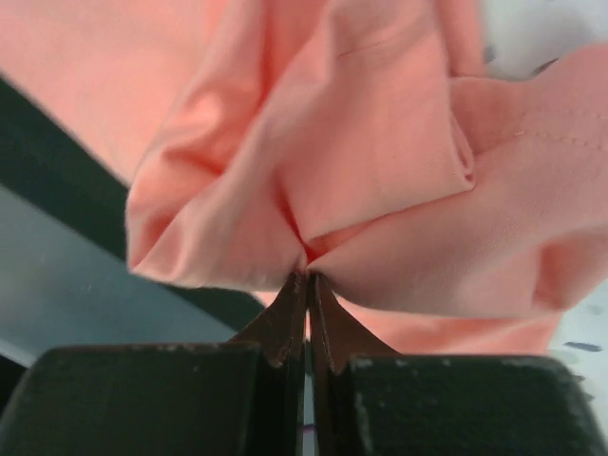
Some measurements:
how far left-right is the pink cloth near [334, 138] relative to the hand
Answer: 0.4 in to the right
